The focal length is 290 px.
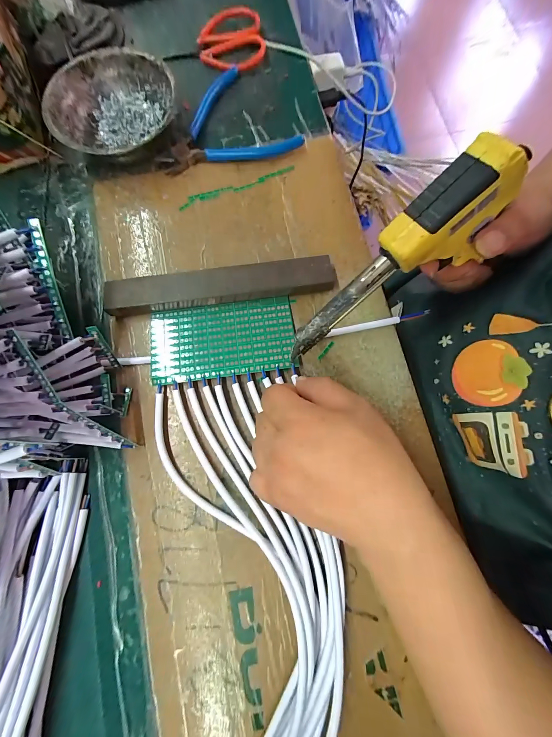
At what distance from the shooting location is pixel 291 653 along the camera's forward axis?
0.717 ft

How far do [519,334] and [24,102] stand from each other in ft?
1.605

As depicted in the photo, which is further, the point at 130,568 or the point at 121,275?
the point at 121,275

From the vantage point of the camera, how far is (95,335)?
22.4 cm

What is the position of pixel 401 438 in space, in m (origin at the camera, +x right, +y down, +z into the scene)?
(0.108, 0.059, 0.248)

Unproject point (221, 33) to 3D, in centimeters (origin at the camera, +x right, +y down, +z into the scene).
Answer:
(-6.3, -38.7, 33.6)

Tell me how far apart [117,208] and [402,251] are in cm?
28.3

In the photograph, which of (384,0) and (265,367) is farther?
(384,0)

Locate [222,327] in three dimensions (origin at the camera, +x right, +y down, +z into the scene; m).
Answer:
(-0.049, -0.038, 0.267)

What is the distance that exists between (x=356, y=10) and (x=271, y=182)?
51.55 inches

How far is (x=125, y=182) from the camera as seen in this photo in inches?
12.00

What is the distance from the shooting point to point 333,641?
0.689 ft

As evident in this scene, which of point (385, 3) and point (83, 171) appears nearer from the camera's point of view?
point (83, 171)

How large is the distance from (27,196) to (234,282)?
0.249 metres

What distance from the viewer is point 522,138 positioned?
1904mm

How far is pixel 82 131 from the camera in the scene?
0.308m

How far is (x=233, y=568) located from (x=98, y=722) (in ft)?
0.488

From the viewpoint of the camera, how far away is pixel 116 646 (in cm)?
22.6

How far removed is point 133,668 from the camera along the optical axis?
8.75 inches

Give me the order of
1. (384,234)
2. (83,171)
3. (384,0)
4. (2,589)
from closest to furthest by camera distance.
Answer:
(384,234), (2,589), (83,171), (384,0)

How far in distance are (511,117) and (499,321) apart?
259.4 centimetres

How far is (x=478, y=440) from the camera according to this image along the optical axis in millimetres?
211

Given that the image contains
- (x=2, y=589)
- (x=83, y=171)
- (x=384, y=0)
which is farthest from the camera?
(x=384, y=0)
